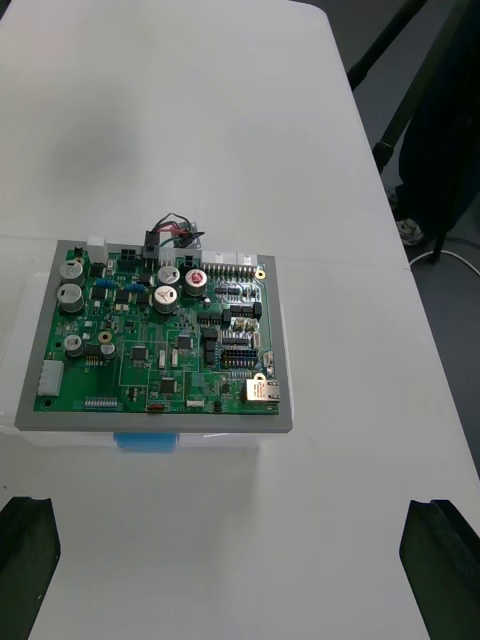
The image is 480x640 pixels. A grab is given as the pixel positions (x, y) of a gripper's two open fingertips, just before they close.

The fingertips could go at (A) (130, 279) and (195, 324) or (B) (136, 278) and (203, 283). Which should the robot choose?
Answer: A

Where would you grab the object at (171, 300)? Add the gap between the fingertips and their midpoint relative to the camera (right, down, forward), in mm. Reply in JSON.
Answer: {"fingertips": [[157, 330], [171, 259]], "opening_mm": 71, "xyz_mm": [-58, -23, 325]}

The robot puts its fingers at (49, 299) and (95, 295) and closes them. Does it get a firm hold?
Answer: Yes

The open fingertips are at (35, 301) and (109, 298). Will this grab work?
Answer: Yes

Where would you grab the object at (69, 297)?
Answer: [[37, 310], [105, 293]]

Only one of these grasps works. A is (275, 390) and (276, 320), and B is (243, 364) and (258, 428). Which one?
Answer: B

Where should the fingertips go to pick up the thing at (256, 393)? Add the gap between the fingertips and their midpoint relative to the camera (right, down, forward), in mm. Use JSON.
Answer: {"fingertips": [[258, 370], [260, 420]], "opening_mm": 38, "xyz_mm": [19, 55, 295]}

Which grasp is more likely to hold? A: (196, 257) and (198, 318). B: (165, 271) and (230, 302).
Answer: A

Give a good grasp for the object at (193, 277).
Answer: [[189, 266], [204, 306]]

